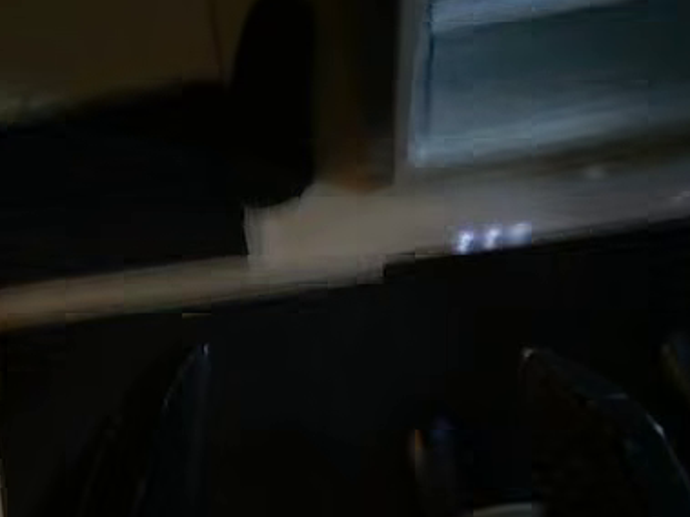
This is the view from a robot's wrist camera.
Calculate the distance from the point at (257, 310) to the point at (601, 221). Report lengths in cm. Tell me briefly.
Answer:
Roughly 30.6 centimetres.
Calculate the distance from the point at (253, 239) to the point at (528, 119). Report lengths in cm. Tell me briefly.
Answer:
Roughly 25.3 centimetres.
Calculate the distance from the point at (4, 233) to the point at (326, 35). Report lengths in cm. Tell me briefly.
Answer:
Roughly 35.0 centimetres.
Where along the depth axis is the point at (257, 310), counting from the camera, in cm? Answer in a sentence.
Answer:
The camera is 65.2 centimetres from the point at (257, 310).
